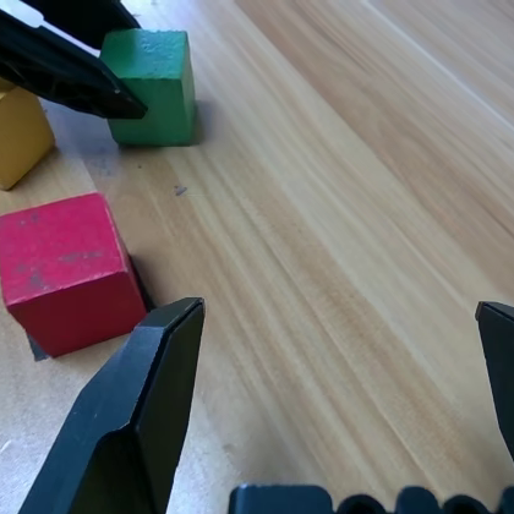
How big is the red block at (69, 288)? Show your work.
Actual size ~ 5.4 cm
Endpoints: (44, 205), (87, 345)
Size in pixels = sqrt((87 - 44)**2 + (345 - 205)**2) = 146 px
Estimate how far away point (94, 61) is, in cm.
20.6
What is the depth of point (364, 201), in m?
0.238
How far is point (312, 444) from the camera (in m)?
0.171
